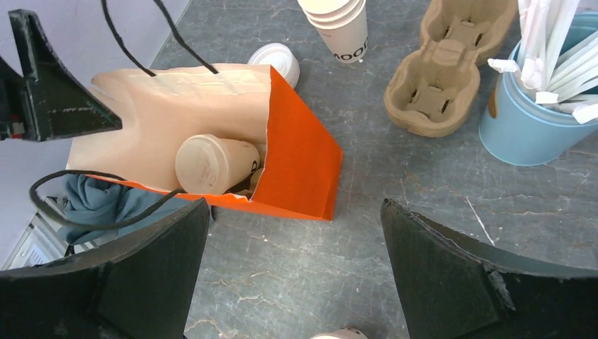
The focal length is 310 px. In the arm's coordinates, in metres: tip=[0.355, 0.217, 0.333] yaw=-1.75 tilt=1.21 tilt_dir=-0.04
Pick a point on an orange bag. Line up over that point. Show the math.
Orange bag: pixel (295, 191)
Where the gripper would land: (373, 244)
Error right in the image ≈ -0.060 m
Error up in the image ≈ 0.049 m
Image right, in the arm's axes = (cos(yaw), sin(yaw)) = (cos(-1.75), sin(-1.75)) = (-0.178, -0.984)
Image up, in the arm's axes = (-sin(yaw), cos(yaw)) = (0.984, -0.178)
Move = error right × image right + error up × image up = -0.060 × (-0.178, -0.984) + 0.049 × (0.984, -0.178) = (0.059, 0.050) m
New position = tip + move = (0.355, 0.217) + (0.059, 0.050) = (0.414, 0.267) m
Distance to move = √(0.059² + 0.050²) = 0.077 m
Lined up already (within 0.02 m)? 0.077 ≥ 0.02, so no
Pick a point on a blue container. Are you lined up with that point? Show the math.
Blue container: pixel (528, 132)
Where the gripper would land: (373, 244)
Error right in the image ≈ 0.178 m
Error up in the image ≈ 0.102 m
Image right, in the arm's axes = (cos(yaw), sin(yaw)) = (cos(-1.75), sin(-1.75)) = (-0.178, -0.984)
Image up, in the arm's axes = (-sin(yaw), cos(yaw)) = (0.984, -0.178)
Move = error right × image right + error up × image up = 0.178 × (-0.178, -0.984) + 0.102 × (0.984, -0.178) = (0.069, -0.193) m
New position = tip + move = (0.355, 0.217) + (0.069, -0.193) = (0.424, 0.024) m
Distance to move = √(0.069² + (-0.193)²) = 0.205 m
Lined up (within 0.02 m)? 0.205 ≥ 0.02, so no
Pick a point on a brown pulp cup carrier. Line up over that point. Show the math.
Brown pulp cup carrier: pixel (432, 87)
Where the gripper would land: (373, 244)
Error right in the image ≈ 0.102 m
Error up in the image ≈ 0.212 m
Image right, in the arm's axes = (cos(yaw), sin(yaw)) = (cos(-1.75), sin(-1.75)) = (-0.178, -0.984)
Image up, in the arm's axes = (-sin(yaw), cos(yaw)) = (0.984, -0.178)
Move = error right × image right + error up × image up = 0.102 × (-0.178, -0.984) + 0.212 × (0.984, -0.178) = (0.190, -0.138) m
New position = tip + move = (0.355, 0.217) + (0.190, -0.138) = (0.545, 0.079) m
Distance to move = √(0.190² + (-0.138)²) = 0.235 m
Lined up already (within 0.02 m)? 0.235 ≥ 0.02, so no
